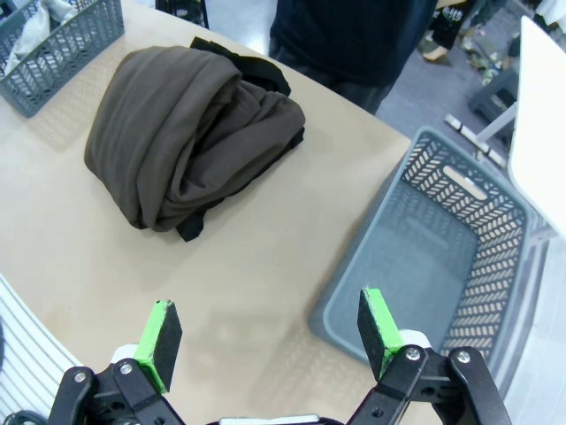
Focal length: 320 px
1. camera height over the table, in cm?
42.8
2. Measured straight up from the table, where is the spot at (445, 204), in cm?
1.8
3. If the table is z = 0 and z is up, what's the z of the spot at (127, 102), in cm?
13.2
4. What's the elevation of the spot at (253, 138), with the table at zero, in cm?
11.2
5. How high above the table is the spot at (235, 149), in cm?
11.6
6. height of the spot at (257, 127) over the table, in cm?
11.3
